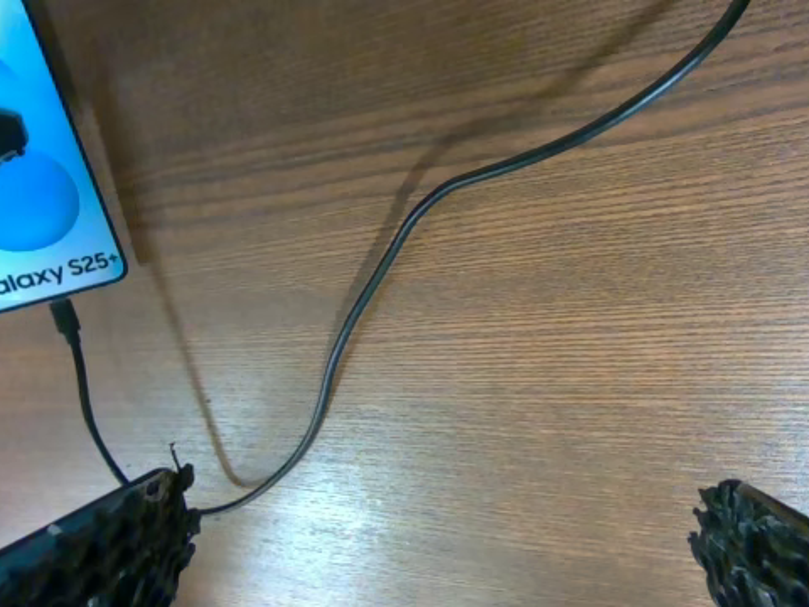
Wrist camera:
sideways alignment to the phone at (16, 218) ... 8.9 inches left
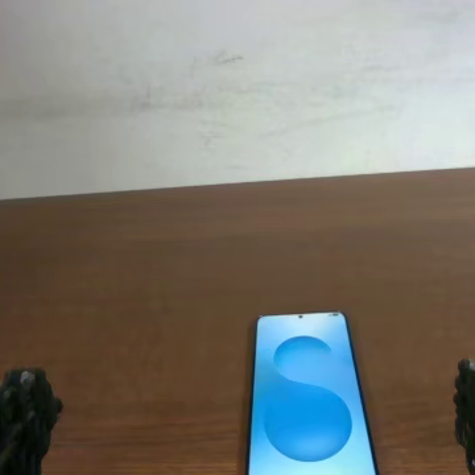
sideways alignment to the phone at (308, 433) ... 1.2 inches right
